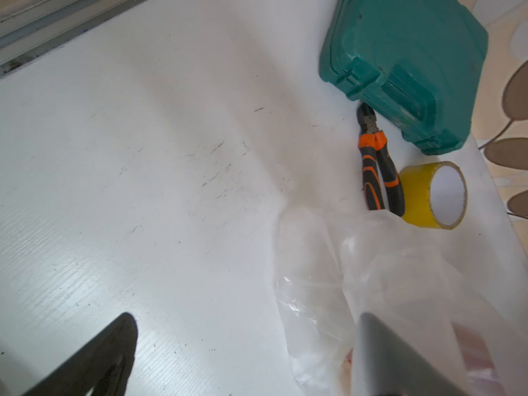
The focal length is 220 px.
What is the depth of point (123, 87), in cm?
21.6
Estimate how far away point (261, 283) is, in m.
0.261
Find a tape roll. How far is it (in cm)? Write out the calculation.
Location: (427, 197)
Edges: (431, 163), (436, 228)
Size in the image = sqrt((436 - 431)^2 + (228 - 163)^2) = 65 px
Real size: about 8.4 cm
Distance from the camera = focal length * real size / size in the image = 220 * 8.4 / 65 = 28.4 cm
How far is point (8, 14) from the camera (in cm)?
18.9
